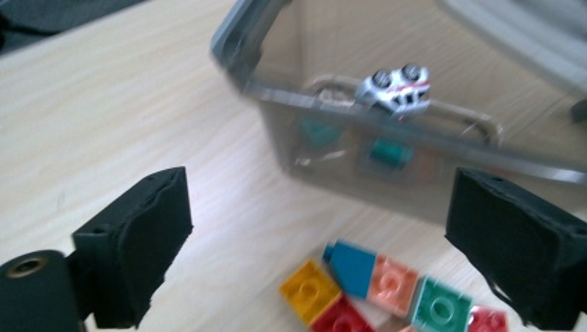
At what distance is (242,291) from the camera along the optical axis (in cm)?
22.5

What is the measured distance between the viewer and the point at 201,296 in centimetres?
22.4

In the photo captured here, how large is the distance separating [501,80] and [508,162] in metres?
0.249

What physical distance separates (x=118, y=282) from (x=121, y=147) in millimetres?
262

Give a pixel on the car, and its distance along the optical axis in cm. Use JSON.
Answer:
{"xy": [395, 86], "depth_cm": 25.8}

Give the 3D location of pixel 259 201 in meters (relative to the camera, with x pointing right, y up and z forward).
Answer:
(-0.029, -0.030, 0.258)

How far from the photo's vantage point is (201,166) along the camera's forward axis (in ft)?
0.900

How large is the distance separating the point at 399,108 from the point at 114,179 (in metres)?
0.261

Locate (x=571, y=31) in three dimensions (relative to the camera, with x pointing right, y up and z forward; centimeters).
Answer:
(31.6, 15.4, 34.1)

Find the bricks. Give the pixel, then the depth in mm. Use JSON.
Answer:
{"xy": [374, 291], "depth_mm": 206}

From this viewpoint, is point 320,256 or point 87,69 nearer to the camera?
point 320,256

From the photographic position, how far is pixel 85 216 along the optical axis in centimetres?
25.4

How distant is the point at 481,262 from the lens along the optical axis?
0.082m

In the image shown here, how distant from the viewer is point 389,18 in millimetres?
367

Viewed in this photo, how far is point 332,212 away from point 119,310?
0.203 m

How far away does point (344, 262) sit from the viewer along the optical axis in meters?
0.204

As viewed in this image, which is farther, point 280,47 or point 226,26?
point 280,47

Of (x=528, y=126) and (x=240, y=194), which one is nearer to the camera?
(x=240, y=194)

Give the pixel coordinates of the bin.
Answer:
(443, 198)

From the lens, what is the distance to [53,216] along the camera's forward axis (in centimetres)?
25.4
